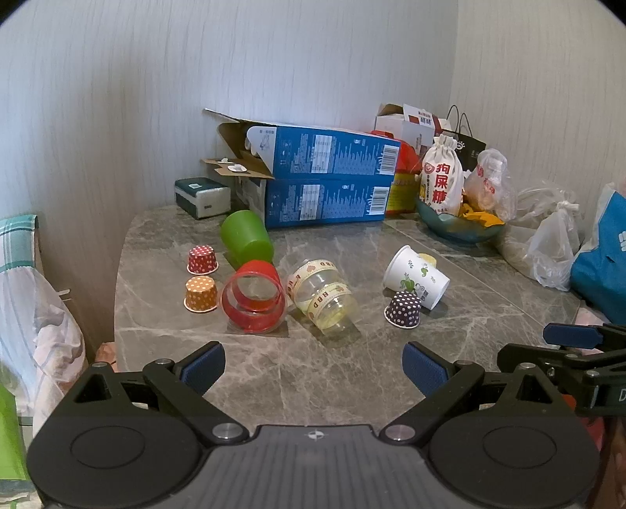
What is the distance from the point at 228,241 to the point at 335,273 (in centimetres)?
18.4

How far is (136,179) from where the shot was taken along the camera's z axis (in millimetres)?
585

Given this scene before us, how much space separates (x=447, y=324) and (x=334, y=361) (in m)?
0.174

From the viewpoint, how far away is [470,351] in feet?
1.047

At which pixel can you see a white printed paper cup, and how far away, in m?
(415, 277), 0.369 m

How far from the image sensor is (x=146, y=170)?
58.9cm

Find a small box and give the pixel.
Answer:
(201, 197)

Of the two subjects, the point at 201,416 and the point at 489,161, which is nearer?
the point at 201,416

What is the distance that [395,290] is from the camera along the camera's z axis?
1.303ft

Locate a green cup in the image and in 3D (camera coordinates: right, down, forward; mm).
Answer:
(246, 236), at (-93, -56, 401)

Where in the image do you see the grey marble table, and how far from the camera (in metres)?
[313,376], 0.273 metres

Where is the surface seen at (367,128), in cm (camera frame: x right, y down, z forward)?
(17.5, -47.2, 83.7)

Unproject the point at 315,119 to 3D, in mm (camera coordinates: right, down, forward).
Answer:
(8, -444, 740)

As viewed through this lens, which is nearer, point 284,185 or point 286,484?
point 286,484

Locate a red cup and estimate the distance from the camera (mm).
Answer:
(254, 296), 303 mm

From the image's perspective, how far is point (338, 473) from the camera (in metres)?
0.046

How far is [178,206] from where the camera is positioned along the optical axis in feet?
2.116

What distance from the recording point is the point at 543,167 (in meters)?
0.688

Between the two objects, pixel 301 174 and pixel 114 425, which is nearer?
pixel 114 425

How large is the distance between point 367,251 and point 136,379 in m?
0.480

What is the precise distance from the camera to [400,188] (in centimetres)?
69.9

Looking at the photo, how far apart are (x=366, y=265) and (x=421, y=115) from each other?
627mm
